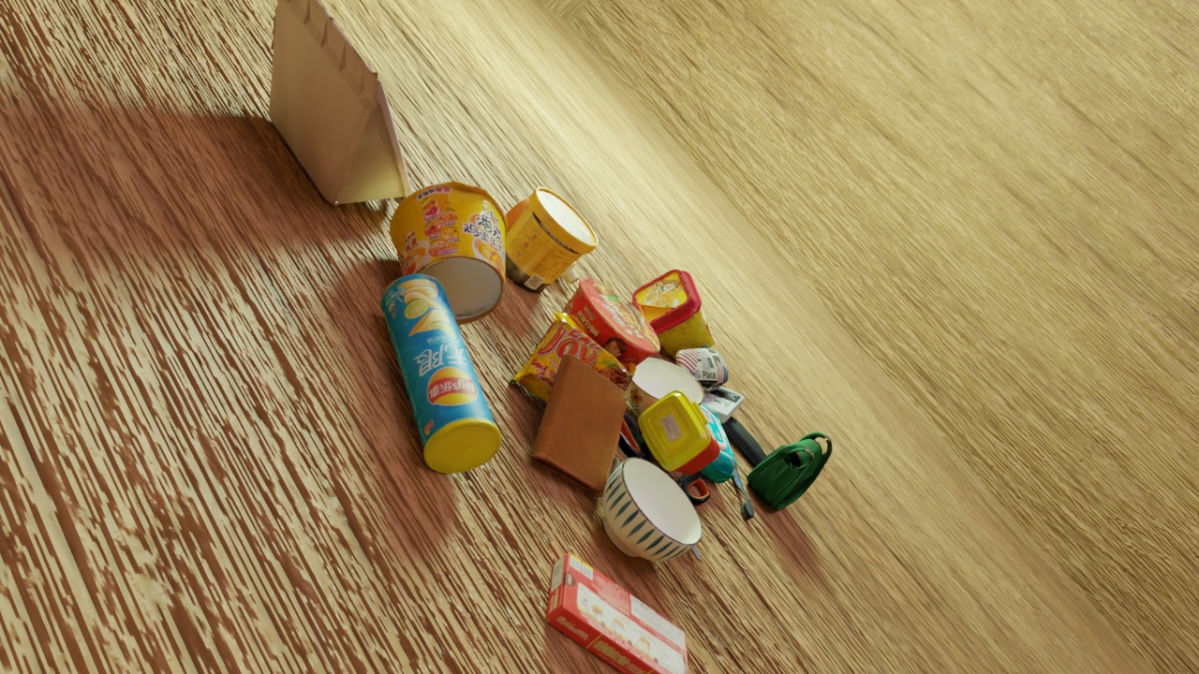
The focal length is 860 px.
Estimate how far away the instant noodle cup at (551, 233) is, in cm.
124.2
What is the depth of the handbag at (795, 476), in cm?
131.2
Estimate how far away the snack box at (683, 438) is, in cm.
109.7
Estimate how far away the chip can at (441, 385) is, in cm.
83.9
